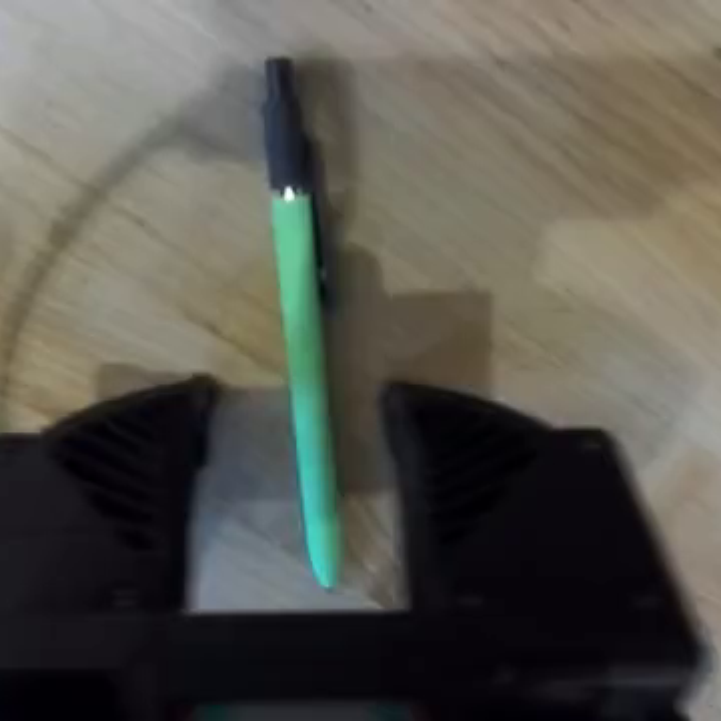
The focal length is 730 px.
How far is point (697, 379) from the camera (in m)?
0.215
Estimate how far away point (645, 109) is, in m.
0.198
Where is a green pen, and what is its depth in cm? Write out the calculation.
Pixel: (301, 381)
Edges: (280, 60), (328, 588)
Span in the image = sqrt((328 - 280)^2 + (588 - 60)^2) = 530 px
True span: about 15.0 cm
Distance from the camera = focal length * true span / span in the image = 730 * 15.0 / 530 = 20.7 cm
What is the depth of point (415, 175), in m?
0.201
